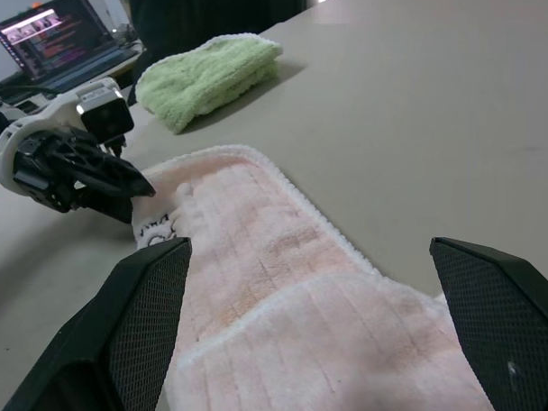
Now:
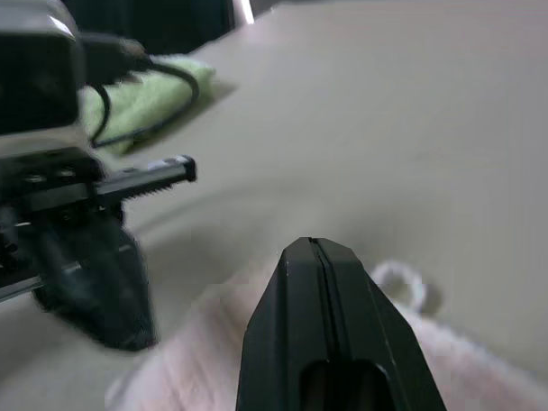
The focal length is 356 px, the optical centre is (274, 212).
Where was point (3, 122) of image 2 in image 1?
moved
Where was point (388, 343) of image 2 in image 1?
on the gripper
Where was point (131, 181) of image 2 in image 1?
moved
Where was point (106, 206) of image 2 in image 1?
moved
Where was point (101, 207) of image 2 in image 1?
moved
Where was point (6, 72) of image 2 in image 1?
moved
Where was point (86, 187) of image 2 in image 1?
moved
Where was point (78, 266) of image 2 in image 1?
moved
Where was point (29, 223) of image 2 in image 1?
moved
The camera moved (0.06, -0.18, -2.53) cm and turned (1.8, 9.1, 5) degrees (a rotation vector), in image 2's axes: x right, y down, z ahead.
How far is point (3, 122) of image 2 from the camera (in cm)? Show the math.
Same point in image 1: it moved, so can't triangulate
Depth by eye ≈ 12.0 cm
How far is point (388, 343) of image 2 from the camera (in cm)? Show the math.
Same point in image 1: it moves with the camera, so can't triangulate
Depth by eye ≈ 6.2 cm
